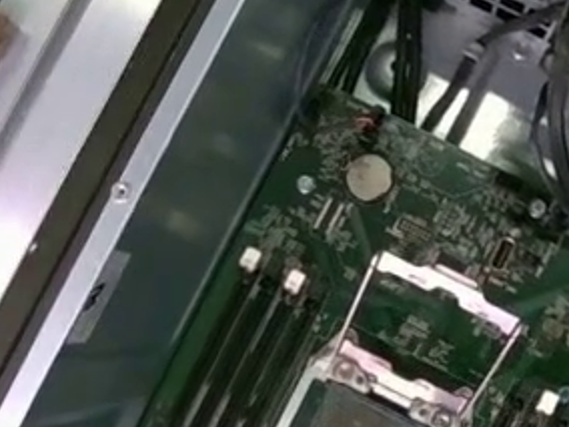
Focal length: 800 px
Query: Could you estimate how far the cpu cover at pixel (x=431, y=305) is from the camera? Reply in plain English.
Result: 13.2 inches.
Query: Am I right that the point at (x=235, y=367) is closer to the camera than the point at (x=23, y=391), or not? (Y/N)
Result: N
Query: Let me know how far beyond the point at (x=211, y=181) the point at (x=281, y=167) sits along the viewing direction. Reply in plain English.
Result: By about 2.5 inches.
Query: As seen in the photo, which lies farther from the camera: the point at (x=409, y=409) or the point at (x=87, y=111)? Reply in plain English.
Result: I'd go with the point at (x=87, y=111).
